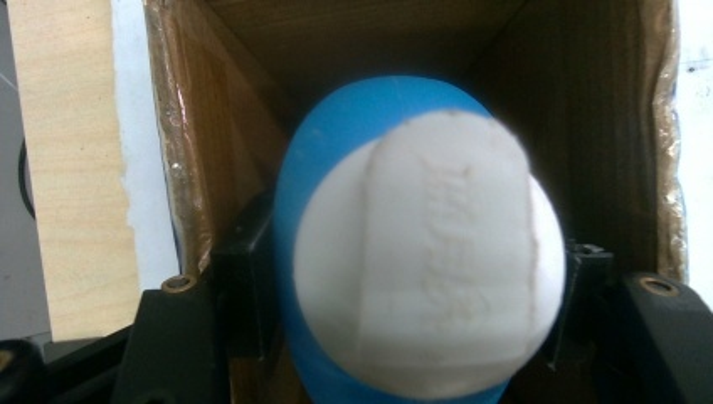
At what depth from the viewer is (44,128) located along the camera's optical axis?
26.4 centimetres

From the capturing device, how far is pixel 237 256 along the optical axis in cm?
6.8

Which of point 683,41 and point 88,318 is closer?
point 683,41

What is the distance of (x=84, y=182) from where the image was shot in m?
0.262

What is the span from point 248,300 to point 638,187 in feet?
0.291

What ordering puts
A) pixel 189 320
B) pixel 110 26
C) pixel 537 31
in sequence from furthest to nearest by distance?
1. pixel 110 26
2. pixel 537 31
3. pixel 189 320

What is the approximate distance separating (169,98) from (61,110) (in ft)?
0.851

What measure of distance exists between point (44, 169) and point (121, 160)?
0.199 ft

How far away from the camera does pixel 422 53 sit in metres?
0.146

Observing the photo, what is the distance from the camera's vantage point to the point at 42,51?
0.859 feet

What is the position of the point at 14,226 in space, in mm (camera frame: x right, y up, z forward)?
(-904, -63, 956)

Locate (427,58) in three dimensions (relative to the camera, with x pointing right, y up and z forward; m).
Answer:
(0.029, 0.060, 0.151)

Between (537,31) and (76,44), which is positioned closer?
(537,31)

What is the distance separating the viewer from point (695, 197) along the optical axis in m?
0.227

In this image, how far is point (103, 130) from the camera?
0.260m

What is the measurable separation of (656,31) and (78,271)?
33.7cm

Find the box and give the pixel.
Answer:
[227,152]

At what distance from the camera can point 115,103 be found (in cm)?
25.9
